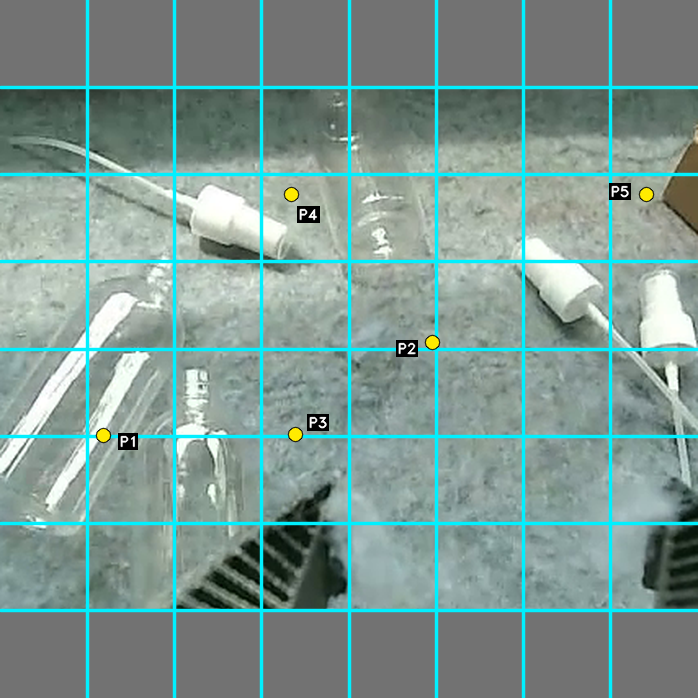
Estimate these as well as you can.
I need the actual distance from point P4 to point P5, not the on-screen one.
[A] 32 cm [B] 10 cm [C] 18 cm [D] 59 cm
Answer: C
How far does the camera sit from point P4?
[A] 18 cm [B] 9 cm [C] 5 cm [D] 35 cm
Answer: D
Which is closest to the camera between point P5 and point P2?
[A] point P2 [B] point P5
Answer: A
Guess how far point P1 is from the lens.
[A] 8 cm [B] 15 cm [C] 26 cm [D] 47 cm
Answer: C
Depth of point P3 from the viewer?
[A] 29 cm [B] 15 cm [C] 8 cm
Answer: A
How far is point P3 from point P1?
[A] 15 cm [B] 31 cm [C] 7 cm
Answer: C
